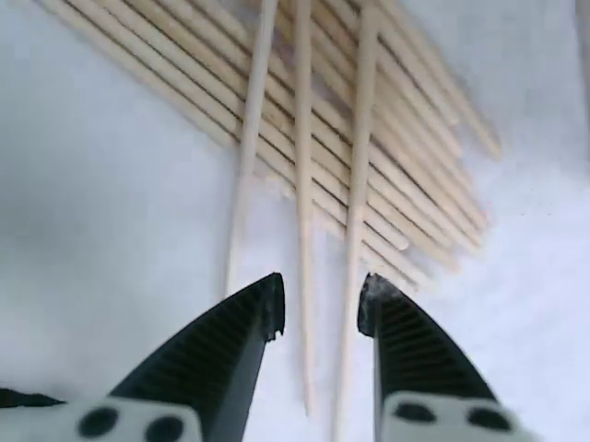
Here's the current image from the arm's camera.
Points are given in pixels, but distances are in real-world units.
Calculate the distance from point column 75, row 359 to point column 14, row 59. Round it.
about 12 cm

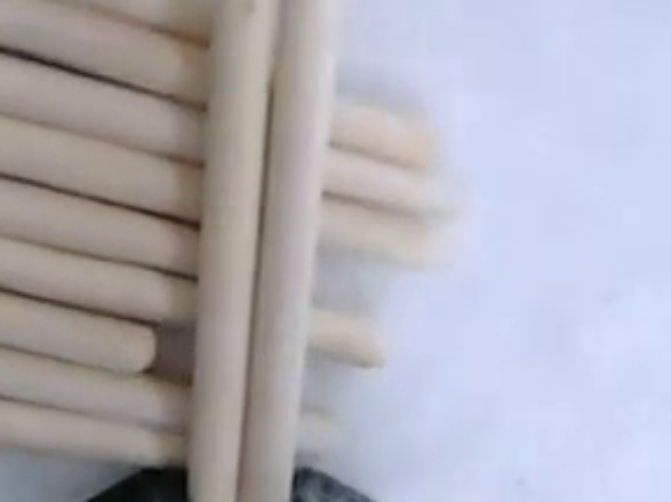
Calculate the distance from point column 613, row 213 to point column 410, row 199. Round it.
about 2 cm

